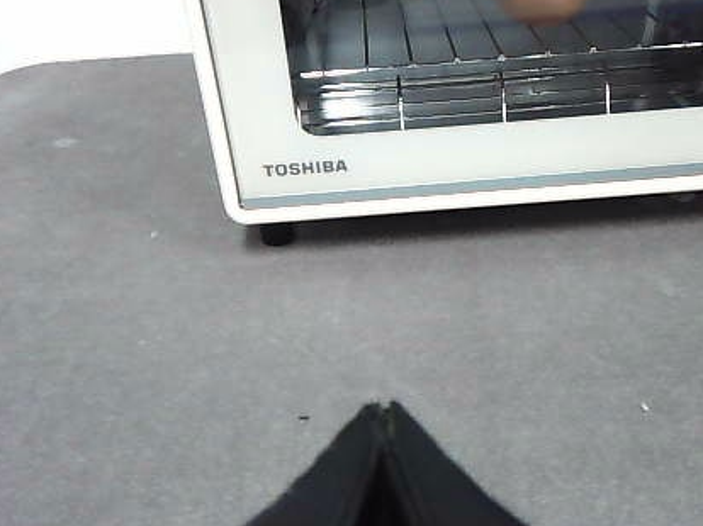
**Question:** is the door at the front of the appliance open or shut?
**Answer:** it's shut

**Question:** What depth does the camera see the grey table at pixel (82,375) at? Tell me briefly.
**Answer:** 352 mm from the camera.

**Question:** How far apart, point to point, are the point at (247,99) and the grey table at pixel (82,375)? Tell me briefly.
**Answer:** Estimated: 147 mm.

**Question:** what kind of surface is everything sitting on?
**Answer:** a flat grey surface with a few specks on it

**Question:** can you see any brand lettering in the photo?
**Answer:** yes, it says toshiba

